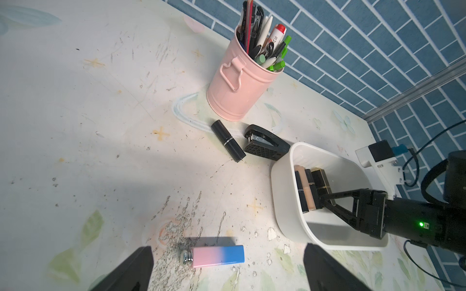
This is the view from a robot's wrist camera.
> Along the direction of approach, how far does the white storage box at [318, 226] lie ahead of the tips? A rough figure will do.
17 centimeters
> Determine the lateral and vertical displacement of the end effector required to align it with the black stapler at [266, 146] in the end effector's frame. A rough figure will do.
right by 7 centimeters, then down by 3 centimeters
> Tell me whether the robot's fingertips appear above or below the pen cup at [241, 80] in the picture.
below
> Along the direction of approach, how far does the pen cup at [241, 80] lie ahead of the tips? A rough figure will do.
21 centimeters
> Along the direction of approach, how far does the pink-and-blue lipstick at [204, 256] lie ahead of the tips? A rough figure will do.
6 centimeters
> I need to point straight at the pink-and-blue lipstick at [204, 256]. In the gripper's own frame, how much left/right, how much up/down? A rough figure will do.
left by 3 centimeters, then down by 10 centimeters
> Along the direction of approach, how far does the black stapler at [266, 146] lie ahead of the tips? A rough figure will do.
21 centimeters
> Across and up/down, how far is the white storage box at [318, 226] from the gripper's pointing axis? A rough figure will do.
right by 18 centimeters, then down by 17 centimeters
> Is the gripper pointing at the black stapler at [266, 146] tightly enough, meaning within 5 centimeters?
no
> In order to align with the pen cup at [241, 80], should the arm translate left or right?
right
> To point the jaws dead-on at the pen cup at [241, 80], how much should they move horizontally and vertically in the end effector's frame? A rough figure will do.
right by 2 centimeters, then up by 7 centimeters
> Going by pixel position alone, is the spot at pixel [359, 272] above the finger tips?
no
